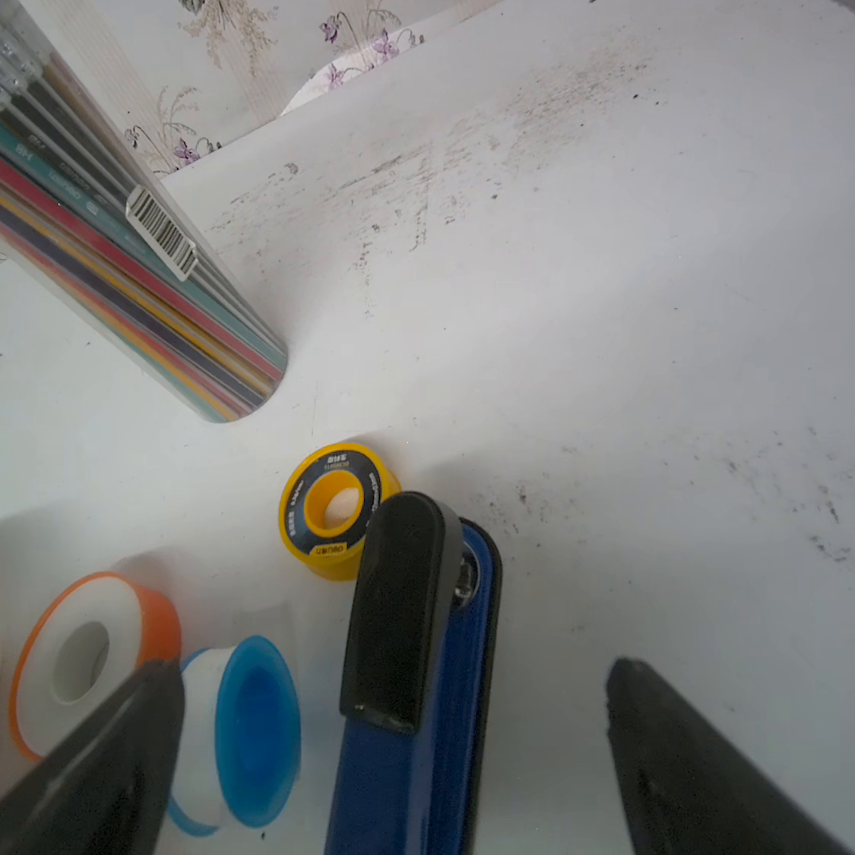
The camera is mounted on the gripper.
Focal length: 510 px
To crop the blue-white roll at x=248, y=725 out of the photo while keeping the black-yellow roll at x=330, y=507, which edge should you trim from: bottom or top? -> bottom
Sweeping sideways from the photo's centre, which direction gets you to the blue-white roll at x=248, y=725 before you hit the edge, left or right? -> left
An arm moving in from the image's right side grabs the first object it reaches horizontally. Which is it, the blue-white roll at x=248, y=725 or the blue stapler at x=407, y=734? -> the blue stapler
If depth is the z coordinate along the optical axis, pointing away from the lens, is the depth of the blue stapler at x=407, y=734 lower than that of the black-yellow roll at x=330, y=507? -> yes
Suppose a leash fixed at the camera lets a toy go as far as the blue stapler at x=407, y=734 at most. Could the toy get to the black-yellow roll at x=330, y=507? -> no
